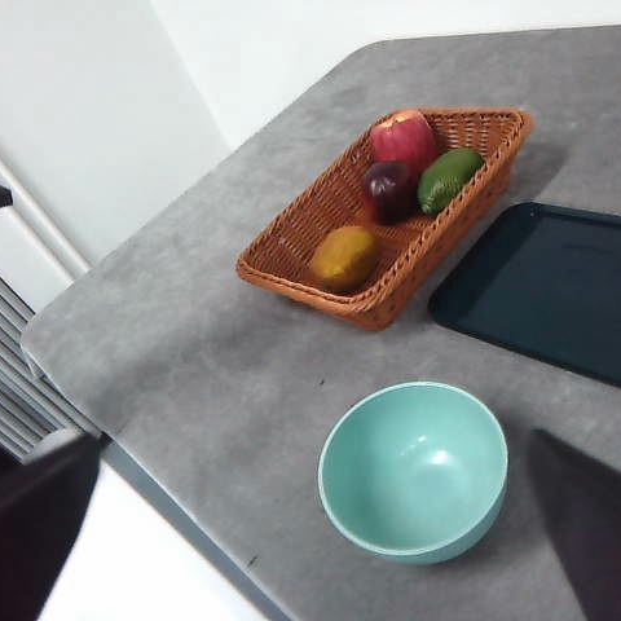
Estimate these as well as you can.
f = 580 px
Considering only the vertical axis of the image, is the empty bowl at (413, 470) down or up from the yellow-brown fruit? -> down
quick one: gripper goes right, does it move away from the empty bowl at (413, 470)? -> no
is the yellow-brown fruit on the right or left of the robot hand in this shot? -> right
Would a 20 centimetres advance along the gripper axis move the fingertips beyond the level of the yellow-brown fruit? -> no
